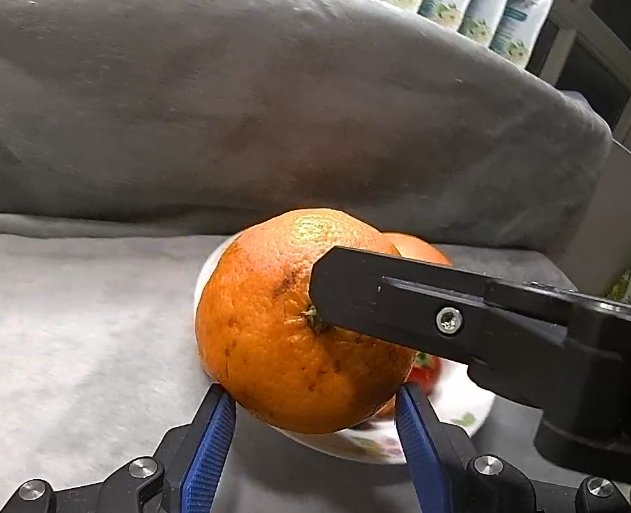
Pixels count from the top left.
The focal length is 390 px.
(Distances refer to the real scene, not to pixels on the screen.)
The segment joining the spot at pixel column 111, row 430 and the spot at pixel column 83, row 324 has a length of 68 mm.
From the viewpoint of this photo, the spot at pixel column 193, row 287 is 238 mm away.
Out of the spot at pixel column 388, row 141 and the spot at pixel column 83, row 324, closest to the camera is the spot at pixel column 83, row 324.
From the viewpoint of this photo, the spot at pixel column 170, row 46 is 192 mm away.
